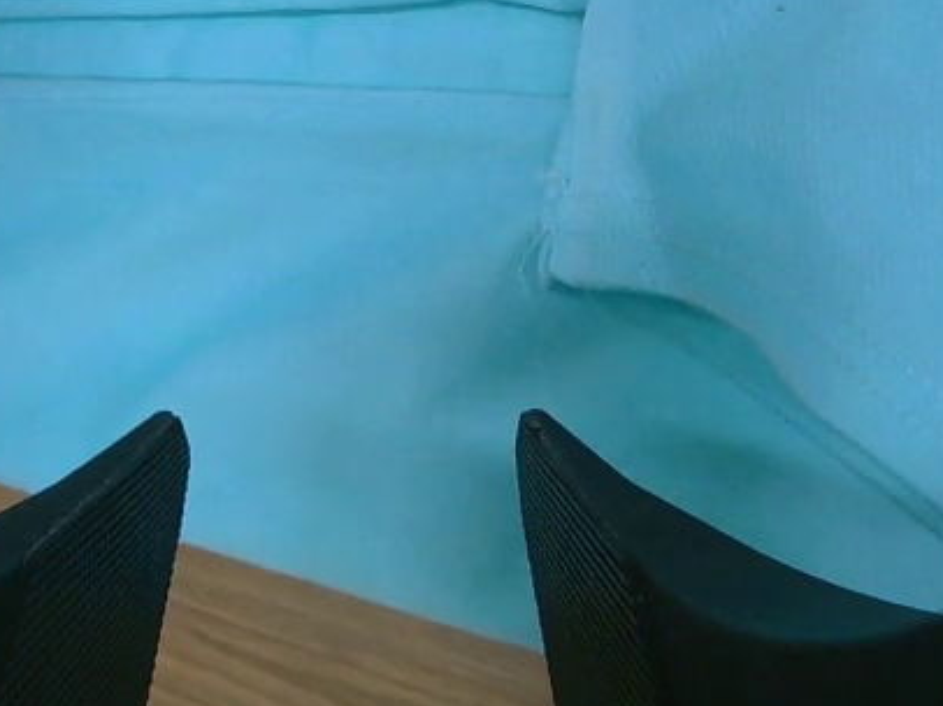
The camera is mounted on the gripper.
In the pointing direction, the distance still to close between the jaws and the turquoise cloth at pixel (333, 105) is 9.6 cm.
